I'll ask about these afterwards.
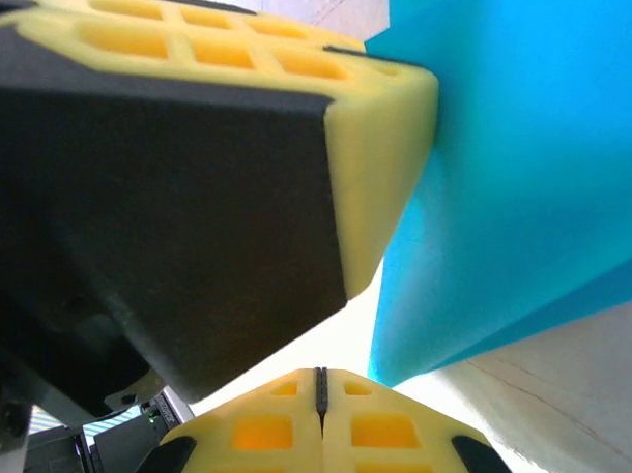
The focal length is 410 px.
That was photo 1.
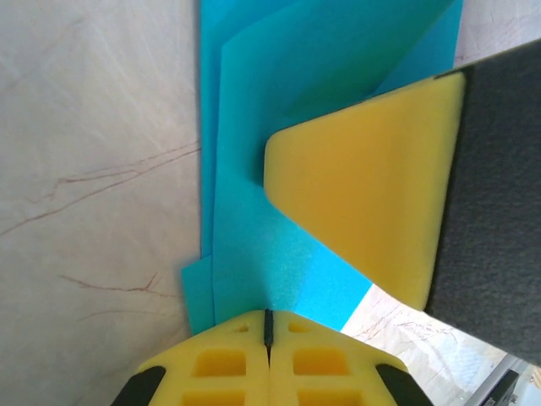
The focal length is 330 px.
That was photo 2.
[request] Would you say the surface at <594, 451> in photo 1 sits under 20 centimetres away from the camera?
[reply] Yep.
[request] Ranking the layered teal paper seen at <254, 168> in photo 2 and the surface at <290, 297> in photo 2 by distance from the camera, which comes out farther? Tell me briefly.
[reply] The surface at <290, 297> in photo 2.
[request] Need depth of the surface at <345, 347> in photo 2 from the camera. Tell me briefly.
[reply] Approximately 6.9 centimetres.
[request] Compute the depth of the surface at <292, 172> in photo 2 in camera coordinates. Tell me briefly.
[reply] Approximately 6.6 centimetres.
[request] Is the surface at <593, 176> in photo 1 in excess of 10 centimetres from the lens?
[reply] Nope.
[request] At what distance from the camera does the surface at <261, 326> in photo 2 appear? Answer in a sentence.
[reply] Its depth is about 7.9 centimetres.
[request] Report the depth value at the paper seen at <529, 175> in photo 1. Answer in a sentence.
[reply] That's 6.6 centimetres.
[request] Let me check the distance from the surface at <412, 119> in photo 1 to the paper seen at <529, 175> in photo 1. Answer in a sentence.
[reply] That's roughly 2.2 centimetres.
